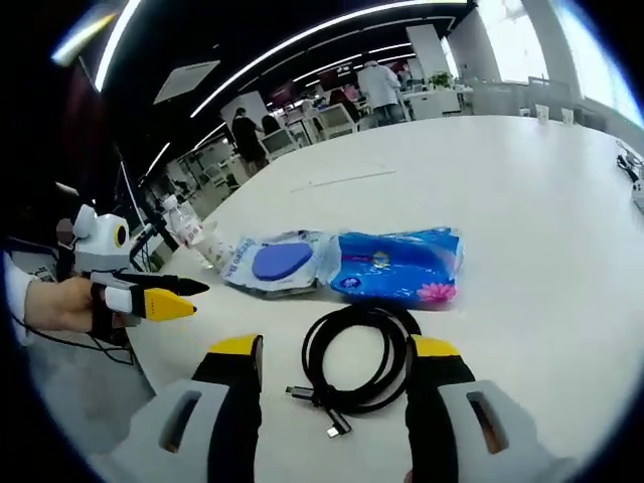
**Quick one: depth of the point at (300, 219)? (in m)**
Roughly 0.413 m.

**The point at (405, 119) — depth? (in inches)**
Roughly 93.6 in.

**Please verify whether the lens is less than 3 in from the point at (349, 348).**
No.

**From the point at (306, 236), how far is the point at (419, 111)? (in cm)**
294.7 cm or so.

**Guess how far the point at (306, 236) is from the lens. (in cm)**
Somewhere near 33.7 cm.

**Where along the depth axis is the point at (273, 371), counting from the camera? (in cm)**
It's roughly 18.4 cm from the lens.

